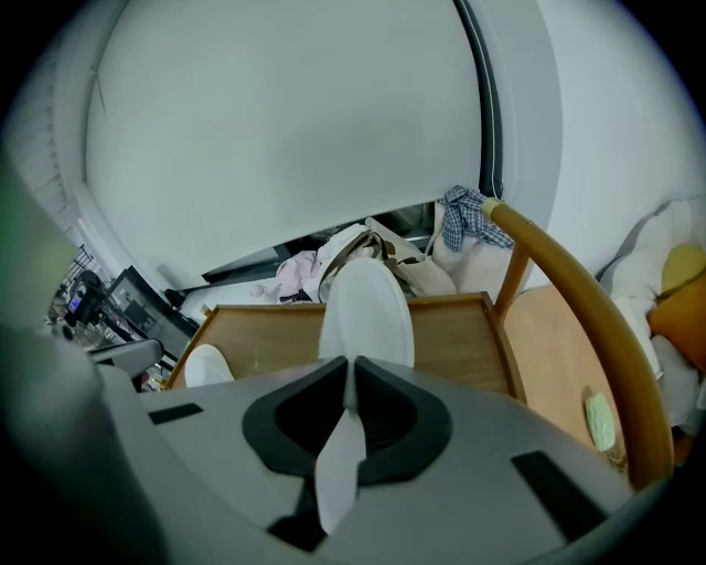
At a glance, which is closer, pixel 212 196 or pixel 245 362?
pixel 245 362

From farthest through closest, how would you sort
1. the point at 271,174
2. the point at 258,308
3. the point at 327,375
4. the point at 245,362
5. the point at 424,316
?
the point at 271,174, the point at 258,308, the point at 245,362, the point at 424,316, the point at 327,375

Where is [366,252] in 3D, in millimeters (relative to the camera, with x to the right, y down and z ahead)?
(40, -81, 511)

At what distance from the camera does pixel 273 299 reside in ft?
2.501

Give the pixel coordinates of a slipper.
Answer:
[366,315]

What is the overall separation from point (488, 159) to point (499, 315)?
0.523 m

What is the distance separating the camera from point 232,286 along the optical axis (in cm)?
109.7

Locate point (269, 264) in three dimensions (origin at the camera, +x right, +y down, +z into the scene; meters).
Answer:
(-0.551, -0.090, 1.020)

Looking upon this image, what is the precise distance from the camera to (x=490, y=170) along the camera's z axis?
1.271 feet

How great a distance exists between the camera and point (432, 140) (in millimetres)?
387

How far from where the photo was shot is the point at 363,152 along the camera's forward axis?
43.6cm

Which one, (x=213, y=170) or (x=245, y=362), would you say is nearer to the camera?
(x=245, y=362)

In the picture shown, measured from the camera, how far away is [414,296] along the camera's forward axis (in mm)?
548

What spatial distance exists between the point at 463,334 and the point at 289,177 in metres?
0.632

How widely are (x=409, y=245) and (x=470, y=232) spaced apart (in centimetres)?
22.6

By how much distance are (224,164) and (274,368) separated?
0.692m

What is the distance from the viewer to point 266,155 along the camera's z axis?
0.437 metres

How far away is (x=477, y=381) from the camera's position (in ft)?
0.468
